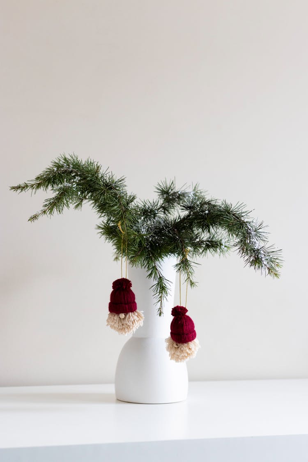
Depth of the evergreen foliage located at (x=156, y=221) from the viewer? It's 1224 mm away.
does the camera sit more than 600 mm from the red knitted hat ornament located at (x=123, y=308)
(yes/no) Yes.
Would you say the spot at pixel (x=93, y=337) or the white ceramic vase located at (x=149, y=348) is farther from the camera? It would be the spot at pixel (x=93, y=337).
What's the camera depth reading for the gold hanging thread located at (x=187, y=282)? It's 1163 mm away.
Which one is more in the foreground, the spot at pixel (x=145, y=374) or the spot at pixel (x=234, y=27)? The spot at pixel (x=145, y=374), by the look of it.
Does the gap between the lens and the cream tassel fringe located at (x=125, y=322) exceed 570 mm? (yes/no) Yes.
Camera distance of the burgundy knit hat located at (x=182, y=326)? 1103 mm.
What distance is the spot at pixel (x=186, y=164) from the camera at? 1468 mm.
